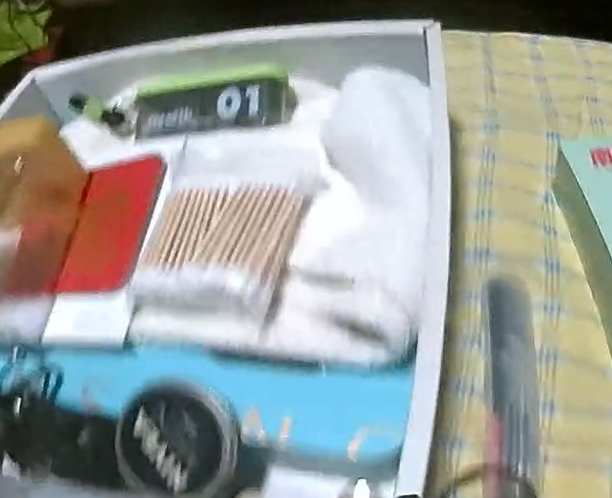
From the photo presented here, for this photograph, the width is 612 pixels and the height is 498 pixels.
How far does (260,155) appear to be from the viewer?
0.986 feet

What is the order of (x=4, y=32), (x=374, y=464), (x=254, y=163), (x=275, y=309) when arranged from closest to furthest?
(x=374, y=464) → (x=275, y=309) → (x=254, y=163) → (x=4, y=32)

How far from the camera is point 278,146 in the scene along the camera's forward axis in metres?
0.309

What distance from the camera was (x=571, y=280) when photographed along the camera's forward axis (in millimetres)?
297

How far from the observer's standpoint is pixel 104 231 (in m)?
0.298

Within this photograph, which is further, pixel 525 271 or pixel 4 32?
pixel 4 32

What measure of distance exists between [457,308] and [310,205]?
0.099m

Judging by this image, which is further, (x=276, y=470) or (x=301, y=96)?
(x=301, y=96)

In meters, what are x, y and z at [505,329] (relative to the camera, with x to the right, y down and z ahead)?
(0.109, 0.039, 0.284)

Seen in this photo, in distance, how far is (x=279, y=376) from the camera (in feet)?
0.797

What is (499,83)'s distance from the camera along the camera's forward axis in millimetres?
418

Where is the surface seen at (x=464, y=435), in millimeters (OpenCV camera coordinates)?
(81, 86, 253)

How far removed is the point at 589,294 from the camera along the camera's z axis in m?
0.289

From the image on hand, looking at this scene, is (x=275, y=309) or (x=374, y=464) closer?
(x=374, y=464)

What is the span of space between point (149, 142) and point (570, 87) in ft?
1.086

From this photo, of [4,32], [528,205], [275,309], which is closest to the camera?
[275,309]

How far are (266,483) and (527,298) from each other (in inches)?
6.81

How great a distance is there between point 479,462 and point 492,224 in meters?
0.146

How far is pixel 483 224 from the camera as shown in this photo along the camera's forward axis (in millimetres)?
330

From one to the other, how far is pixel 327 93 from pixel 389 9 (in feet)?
2.211

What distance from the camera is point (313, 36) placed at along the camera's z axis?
0.329 meters

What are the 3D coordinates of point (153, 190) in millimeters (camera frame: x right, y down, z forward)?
(-85, -34, 304)

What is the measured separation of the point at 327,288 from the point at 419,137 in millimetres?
86
